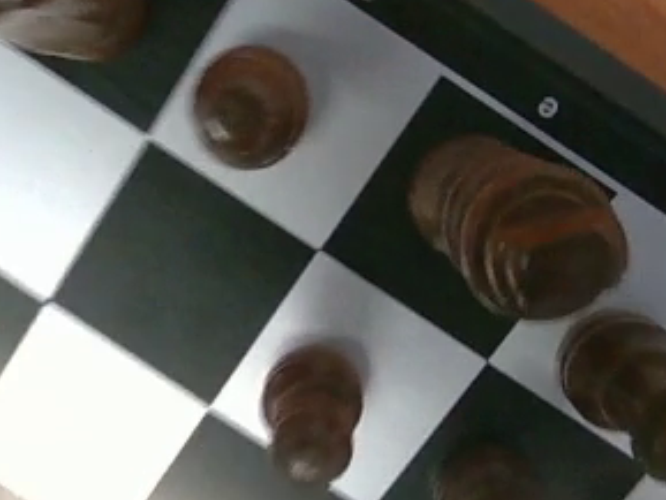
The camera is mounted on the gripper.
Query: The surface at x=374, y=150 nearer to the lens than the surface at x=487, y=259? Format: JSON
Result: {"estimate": false}
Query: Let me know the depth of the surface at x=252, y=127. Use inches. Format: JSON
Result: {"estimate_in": 3.8}
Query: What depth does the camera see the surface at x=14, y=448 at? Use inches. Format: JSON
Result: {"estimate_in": 5.7}
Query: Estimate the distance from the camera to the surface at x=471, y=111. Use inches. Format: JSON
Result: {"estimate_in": 5.4}
